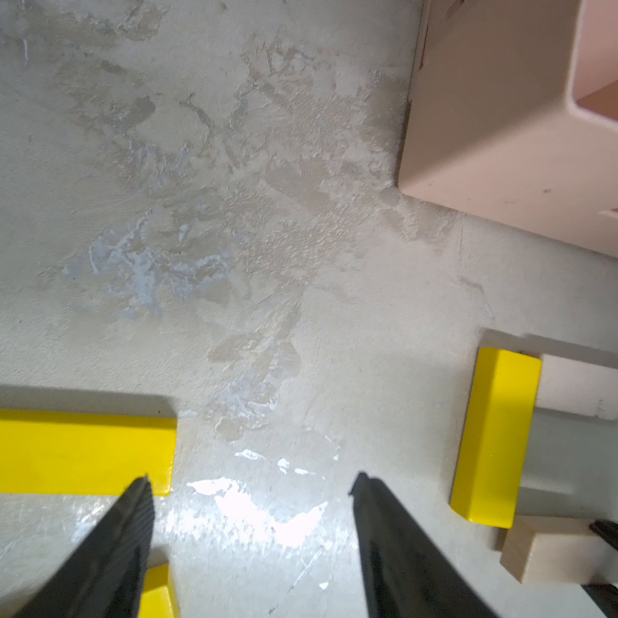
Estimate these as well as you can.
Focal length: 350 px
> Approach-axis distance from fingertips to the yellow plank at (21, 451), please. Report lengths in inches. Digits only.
1.7
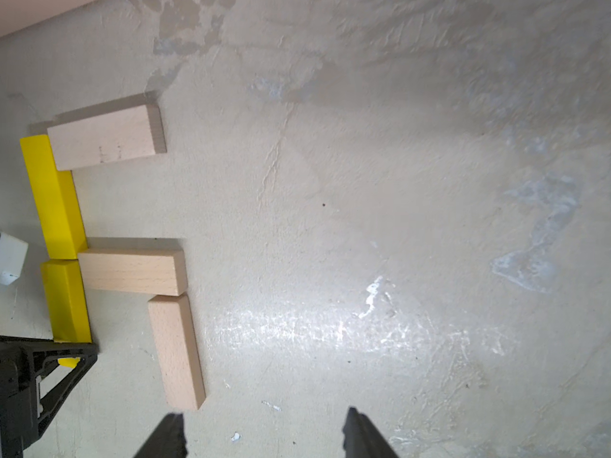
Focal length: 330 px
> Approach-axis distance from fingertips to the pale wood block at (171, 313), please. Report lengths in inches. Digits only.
5.5
